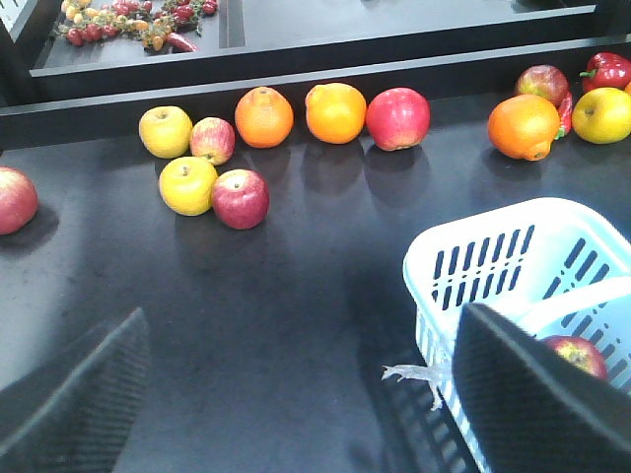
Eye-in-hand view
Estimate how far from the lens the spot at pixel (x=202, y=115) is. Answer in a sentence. The spot at pixel (x=202, y=115) lies at roughly 32 in from the camera.
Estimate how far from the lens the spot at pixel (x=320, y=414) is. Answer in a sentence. The spot at pixel (x=320, y=414) lies at roughly 20 in from the camera.
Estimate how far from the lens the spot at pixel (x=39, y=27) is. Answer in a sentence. The spot at pixel (x=39, y=27) lies at roughly 40 in from the camera.
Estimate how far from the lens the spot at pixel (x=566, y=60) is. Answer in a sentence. The spot at pixel (x=566, y=60) lies at roughly 32 in from the camera.
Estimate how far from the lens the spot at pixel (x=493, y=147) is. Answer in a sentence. The spot at pixel (x=493, y=147) lies at roughly 29 in from the camera.
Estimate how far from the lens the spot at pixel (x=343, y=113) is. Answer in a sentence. The spot at pixel (x=343, y=113) lies at roughly 28 in from the camera.
